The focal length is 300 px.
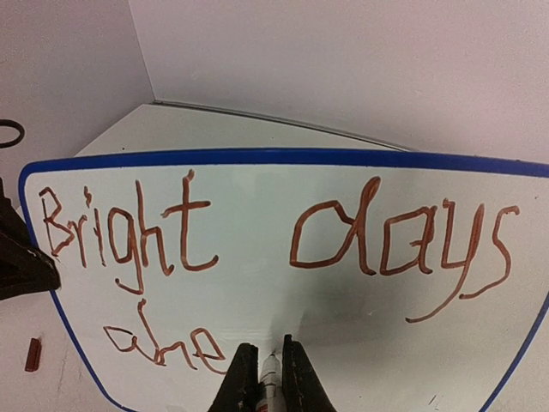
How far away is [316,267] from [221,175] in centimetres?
5.1

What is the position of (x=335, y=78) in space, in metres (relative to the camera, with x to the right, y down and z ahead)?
(0.110, -0.213, 0.447)

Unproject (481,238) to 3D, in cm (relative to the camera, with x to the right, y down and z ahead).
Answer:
(8.7, 1.2, 9.9)

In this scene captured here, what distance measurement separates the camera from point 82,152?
0.525m

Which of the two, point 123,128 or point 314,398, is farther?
point 123,128

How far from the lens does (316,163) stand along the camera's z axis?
0.101m

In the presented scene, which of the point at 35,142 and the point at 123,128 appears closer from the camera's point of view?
the point at 35,142

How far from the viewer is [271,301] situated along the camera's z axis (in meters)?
0.123

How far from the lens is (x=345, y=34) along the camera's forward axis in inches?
15.18

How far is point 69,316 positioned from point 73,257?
0.174 feet

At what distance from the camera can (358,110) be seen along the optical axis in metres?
0.467

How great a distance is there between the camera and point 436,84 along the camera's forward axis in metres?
0.368

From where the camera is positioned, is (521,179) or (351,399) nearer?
(521,179)

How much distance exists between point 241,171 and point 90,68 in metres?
0.604

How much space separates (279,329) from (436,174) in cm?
9.3

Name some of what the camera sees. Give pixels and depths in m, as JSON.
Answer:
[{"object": "marker", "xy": [271, 379], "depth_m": 0.080}]

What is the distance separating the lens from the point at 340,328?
0.402 feet

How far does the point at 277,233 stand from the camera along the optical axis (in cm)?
11.2
